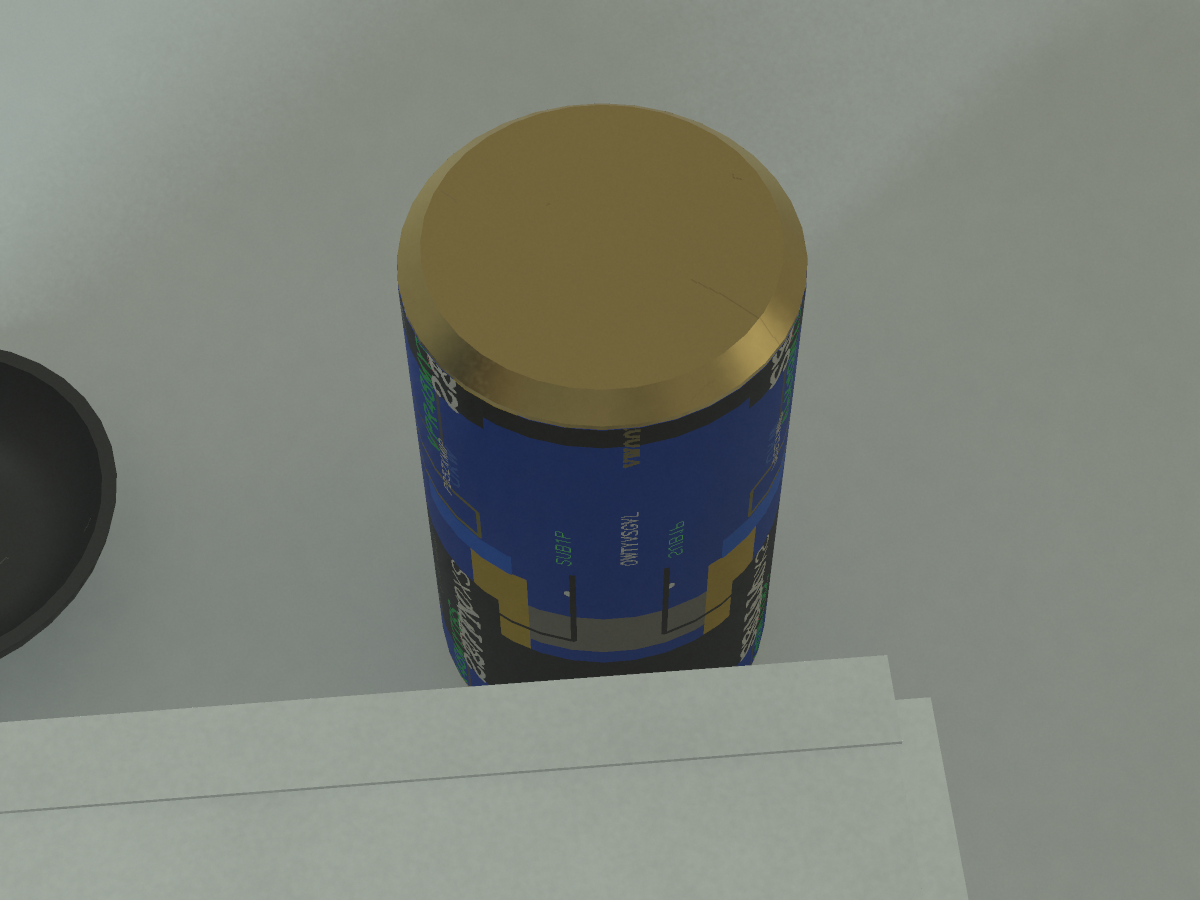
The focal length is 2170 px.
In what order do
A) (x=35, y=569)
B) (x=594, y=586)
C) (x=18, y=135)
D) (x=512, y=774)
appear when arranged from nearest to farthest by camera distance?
(x=512, y=774)
(x=594, y=586)
(x=35, y=569)
(x=18, y=135)

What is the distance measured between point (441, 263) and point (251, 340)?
0.501 feet

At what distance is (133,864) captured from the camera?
0.644ft

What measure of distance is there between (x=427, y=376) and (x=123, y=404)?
0.498 ft

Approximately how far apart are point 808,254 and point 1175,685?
130 millimetres

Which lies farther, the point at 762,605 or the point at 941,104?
the point at 941,104

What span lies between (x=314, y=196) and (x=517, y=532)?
0.172m

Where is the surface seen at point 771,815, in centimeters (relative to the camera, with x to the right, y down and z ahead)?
(1.6, 3.4, 19.9)

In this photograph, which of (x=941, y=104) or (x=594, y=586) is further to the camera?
(x=941, y=104)

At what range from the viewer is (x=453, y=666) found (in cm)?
44.0

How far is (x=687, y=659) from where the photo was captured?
401 millimetres

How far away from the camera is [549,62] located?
1.745 ft

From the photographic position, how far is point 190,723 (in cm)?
20.4

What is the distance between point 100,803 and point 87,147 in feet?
1.127

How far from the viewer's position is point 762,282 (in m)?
0.340

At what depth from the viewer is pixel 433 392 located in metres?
0.347

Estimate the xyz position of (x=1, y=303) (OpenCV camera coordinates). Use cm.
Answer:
(-13.6, -3.3, 49.2)

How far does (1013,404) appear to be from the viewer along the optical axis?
0.475 metres

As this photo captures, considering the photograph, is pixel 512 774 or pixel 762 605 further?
pixel 762 605

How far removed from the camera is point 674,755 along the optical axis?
20.2cm

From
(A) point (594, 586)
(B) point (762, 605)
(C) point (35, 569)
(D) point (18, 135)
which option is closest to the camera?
(A) point (594, 586)

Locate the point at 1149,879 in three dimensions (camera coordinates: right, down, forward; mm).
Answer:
(105, 82, 414)

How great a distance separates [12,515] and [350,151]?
0.123 m
